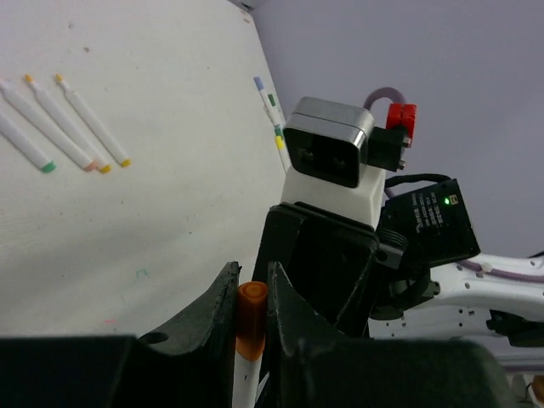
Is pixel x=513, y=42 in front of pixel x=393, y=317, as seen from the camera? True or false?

false

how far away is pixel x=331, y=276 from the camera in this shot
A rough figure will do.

Roughly 168mm from the viewpoint.

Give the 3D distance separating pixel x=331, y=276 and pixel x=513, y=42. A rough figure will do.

Around 767mm.

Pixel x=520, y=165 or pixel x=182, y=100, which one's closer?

The nearer one is pixel x=182, y=100.

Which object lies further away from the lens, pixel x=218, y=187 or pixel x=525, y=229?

Pixel x=525, y=229.

